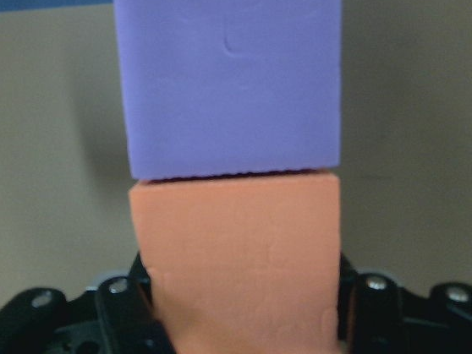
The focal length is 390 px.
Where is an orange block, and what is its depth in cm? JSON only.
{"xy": [237, 262], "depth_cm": 11.3}
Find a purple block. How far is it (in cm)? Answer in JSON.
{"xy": [231, 59], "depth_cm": 10.1}
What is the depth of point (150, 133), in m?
0.10
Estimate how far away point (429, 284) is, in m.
0.18
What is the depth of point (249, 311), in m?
0.12
